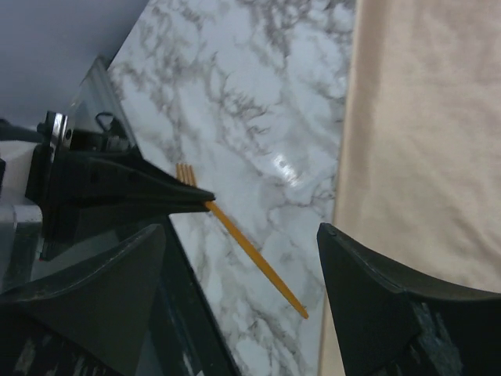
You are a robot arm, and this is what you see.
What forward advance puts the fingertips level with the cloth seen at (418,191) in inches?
The cloth seen at (418,191): 4.0 inches.
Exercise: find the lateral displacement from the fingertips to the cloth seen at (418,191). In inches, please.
6.5 inches right, roughly.
